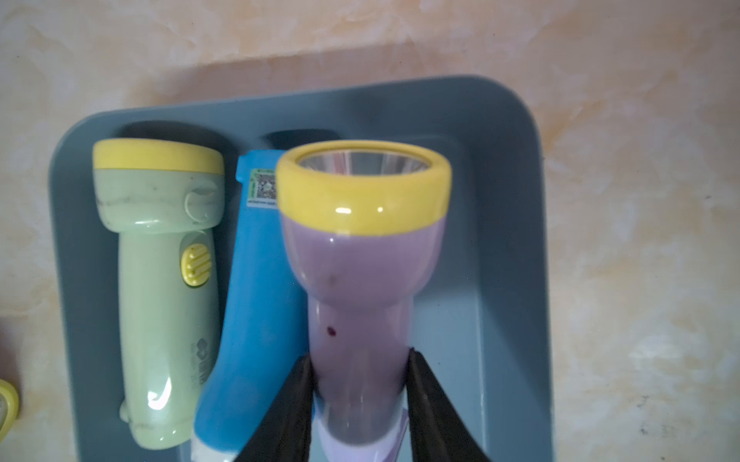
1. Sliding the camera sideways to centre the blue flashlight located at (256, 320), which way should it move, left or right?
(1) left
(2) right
(1) left
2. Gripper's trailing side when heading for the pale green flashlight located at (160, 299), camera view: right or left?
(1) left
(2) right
(2) right
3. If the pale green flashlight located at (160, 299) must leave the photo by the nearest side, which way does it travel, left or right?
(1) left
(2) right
(1) left
